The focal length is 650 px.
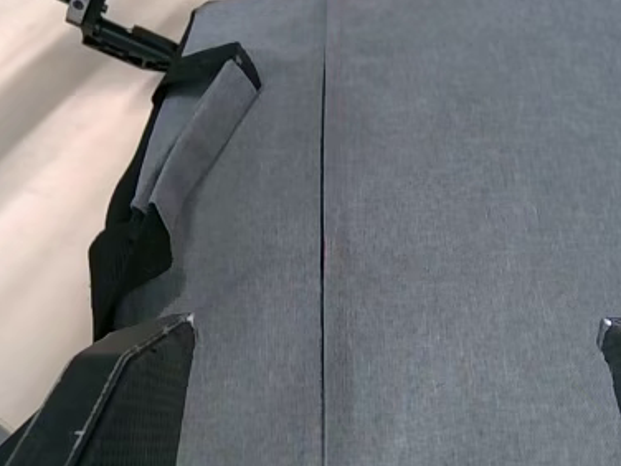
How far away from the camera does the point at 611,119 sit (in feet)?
0.903

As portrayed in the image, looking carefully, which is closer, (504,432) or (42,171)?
(504,432)

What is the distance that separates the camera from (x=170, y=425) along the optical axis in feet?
0.292

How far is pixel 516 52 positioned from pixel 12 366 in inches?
10.83

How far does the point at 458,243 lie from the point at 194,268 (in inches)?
4.32

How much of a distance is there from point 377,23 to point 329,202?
0.441 ft

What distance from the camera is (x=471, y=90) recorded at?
0.306m

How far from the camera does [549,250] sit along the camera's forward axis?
0.789 feet

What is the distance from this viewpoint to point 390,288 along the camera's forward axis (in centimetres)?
24.5

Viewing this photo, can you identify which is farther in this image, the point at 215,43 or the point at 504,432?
the point at 215,43

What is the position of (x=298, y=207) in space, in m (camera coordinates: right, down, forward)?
(-0.005, -0.011, 0.283)

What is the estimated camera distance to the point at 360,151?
0.974ft

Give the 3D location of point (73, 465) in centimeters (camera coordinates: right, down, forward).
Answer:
(-2.3, 2.2, 6.1)

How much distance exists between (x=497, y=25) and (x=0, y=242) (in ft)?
0.923

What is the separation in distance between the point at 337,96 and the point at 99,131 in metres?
0.149

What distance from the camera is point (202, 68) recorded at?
0.326 metres

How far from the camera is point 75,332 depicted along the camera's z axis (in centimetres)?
28.6

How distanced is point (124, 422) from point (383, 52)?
0.301m

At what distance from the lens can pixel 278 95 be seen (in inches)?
13.29

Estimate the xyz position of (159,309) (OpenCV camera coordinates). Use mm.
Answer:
(-61, 32, 266)
